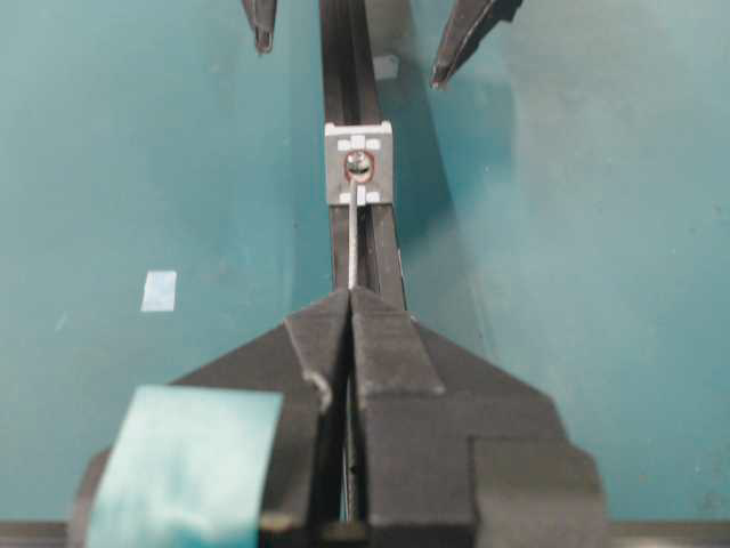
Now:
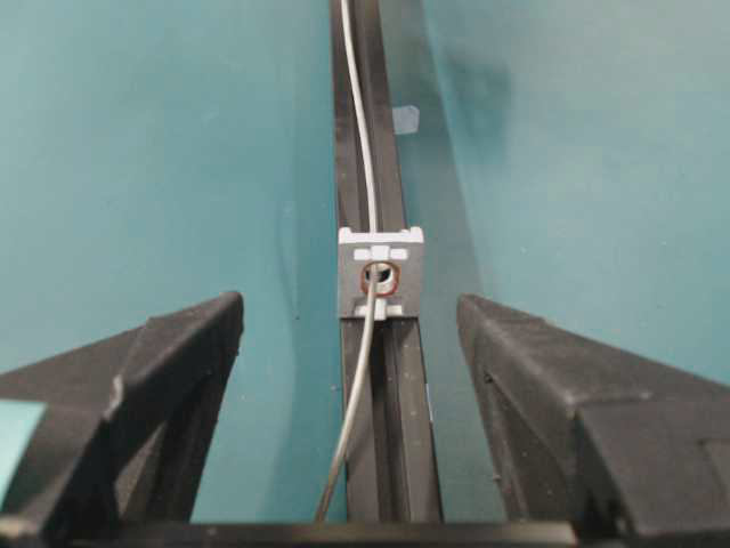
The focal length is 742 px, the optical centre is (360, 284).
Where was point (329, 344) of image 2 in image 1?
[322, 245]
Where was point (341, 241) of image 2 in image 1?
[327, 134]
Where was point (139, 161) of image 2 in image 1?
[155, 107]
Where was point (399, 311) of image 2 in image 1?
[376, 197]
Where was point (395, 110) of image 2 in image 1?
[375, 59]
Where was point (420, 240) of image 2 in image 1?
[389, 131]
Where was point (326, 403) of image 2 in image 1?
[321, 289]
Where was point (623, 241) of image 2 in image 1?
[574, 159]
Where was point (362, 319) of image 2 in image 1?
[346, 205]
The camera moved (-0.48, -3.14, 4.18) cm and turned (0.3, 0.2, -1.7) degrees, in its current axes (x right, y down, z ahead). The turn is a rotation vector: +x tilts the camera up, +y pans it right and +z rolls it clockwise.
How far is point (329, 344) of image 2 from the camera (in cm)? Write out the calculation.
Same point in image 1: (322, 245)
Lens distortion: small
Without the rotation = (322, 245) rotated by (-0.3, -0.2, 1.7) degrees = (321, 248)
Disparity in y = 248 - 344 = -96 px
Pixels from centre = 248 - 284 = -36 px
Depth = (focal length · move down - pixels from centre · move ahead) / disparity = (742 · (-3.14) - (-36) · 4.18) / (-96) = (-2329.88 - (-150.48)) / (-96) = -2179.4 / (-96) = 22.7 cm
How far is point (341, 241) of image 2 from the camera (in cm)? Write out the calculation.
Same point in image 1: (327, 134)
Lens distortion: small
Without the rotation = (327, 134) rotated by (-0.3, -0.2, 1.7) degrees = (329, 137)
Disparity in y = 137 - 241 = -104 px
Pixels from centre = 137 - 284 = -147 px
Depth = (focal length · move down - pixels from centre · move ahead) / disparity = (742 · (-3.14) - (-147) · 4.18) / (-104) = (-2329.88 - (-614.46)) / (-104) = -1715.42 / (-104) = 16.5 cm
